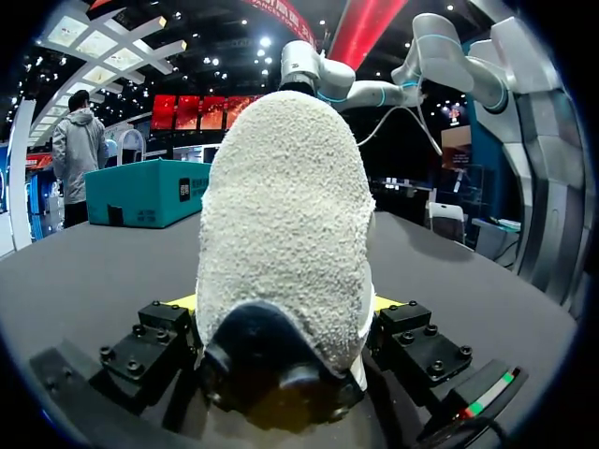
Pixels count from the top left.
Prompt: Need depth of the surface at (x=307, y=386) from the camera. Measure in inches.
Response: 1.7

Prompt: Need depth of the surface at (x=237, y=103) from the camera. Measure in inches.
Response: 176.0

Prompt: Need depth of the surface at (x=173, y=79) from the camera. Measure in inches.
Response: 142.7

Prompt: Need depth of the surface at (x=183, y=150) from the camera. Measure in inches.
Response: 176.4

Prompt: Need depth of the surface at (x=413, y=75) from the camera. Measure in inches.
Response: 17.3

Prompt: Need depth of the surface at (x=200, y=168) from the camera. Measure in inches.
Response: 19.9

